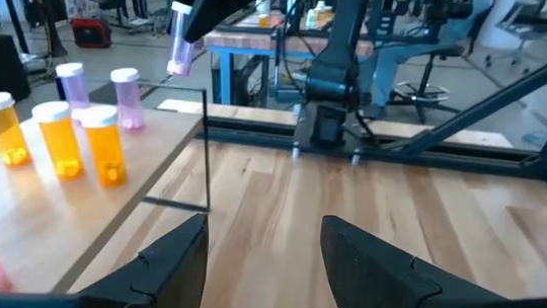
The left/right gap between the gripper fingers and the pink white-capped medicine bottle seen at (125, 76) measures 0.13m left.
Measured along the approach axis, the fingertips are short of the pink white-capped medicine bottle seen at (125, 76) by 0.25m.
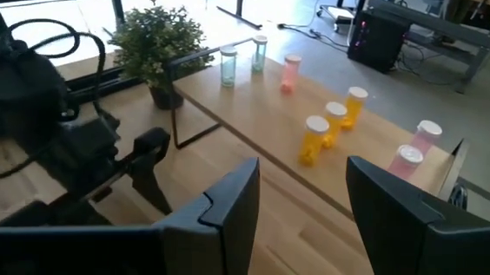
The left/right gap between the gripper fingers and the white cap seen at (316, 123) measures 0.03m right.
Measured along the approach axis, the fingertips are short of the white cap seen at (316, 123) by 0.20m.
